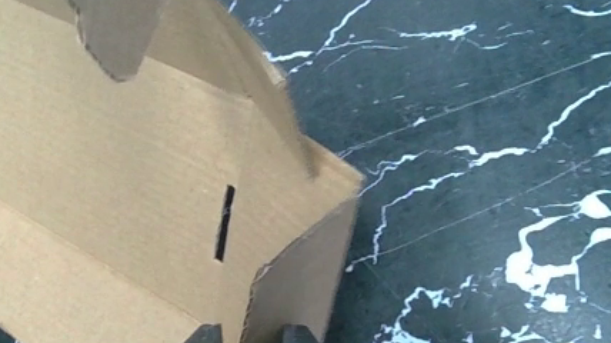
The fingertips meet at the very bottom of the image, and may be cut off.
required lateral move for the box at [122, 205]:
left
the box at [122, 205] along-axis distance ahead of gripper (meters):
0.087
